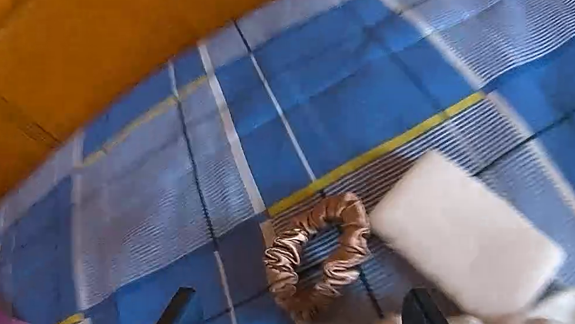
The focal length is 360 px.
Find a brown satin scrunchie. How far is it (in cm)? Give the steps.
Location: (343, 210)
Opposite edges: (274, 297), (365, 209)
Span in pixels = √((365 - 274)² + (297 - 209)²) = 127 px
Real span ≈ 6.5 cm
Distance from the camera = focal length · real span / span in pixels = 360 · 6.5 / 127 = 18.4 cm
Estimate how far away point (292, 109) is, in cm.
25.1
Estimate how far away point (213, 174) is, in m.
0.25
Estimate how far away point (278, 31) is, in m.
0.30
